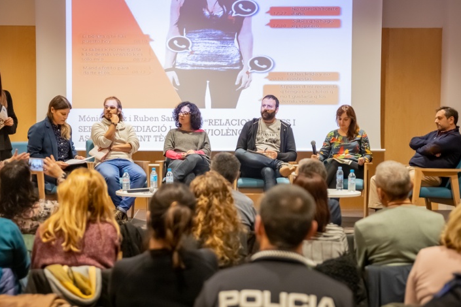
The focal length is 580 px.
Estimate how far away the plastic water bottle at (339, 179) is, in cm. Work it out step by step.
Opposite edges: (339, 166), (339, 190)
Real size ≈ 22.0 cm
Apparent size = 190 - 166 = 24 px
Distance = focal length × real size / apparent size = 580 × 22.0 / 24 = 531.7 cm
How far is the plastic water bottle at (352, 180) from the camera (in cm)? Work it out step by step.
Opposite edges: (351, 169), (351, 191)
Real size ≈ 20.1 cm
Apparent size = 191 - 169 = 22 px
Distance = focal length × real size / apparent size = 580 × 20.1 / 22 = 529.9 cm
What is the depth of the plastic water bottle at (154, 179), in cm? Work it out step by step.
Opposite edges: (153, 167), (153, 192)
Real size ≈ 22.8 cm
Apparent size = 192 - 167 = 25 px
Distance = focal length × real size / apparent size = 580 × 22.8 / 25 = 529.0 cm
